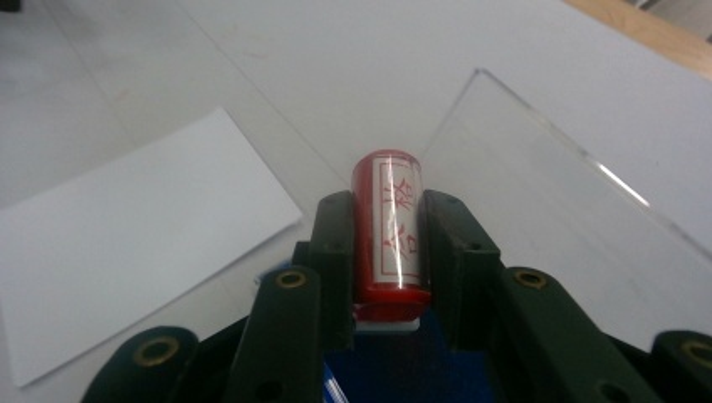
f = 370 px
Give the depth of point [291, 121] relative to the camera.
Options: 25.3 cm | 14.2 cm | 79.6 cm | 44.9 cm

25.3 cm

Give the depth of point [274, 64] relative to the camera.
Options: 13.7 cm | 28.4 cm | 3.2 cm | 6.6 cm

28.4 cm

Give the depth of point [32, 130] relative to the camera.
Options: 41.4 cm | 23.9 cm

23.9 cm

Give the depth of point [293, 29] relative to the camera.
Options: 30.8 cm | 14.2 cm

30.8 cm

Give the depth of point [420, 341] relative to the camera.
Options: 8.7 cm | 31.6 cm | 60.2 cm | 16.6 cm

16.6 cm

Give the depth of point [501, 64] relative to the camera.
Options: 29.6 cm | 8.1 cm | 15.5 cm | 4.3 cm

29.6 cm

How far apart, point to point, are point [293, 29] and point [32, 130]?
Options: 20.0 cm | 43.7 cm

20.0 cm

From this vantage point, how far off is point [143, 306]?
Options: 27.7 cm | 42.3 cm | 18.1 cm | 64.6 cm

18.1 cm

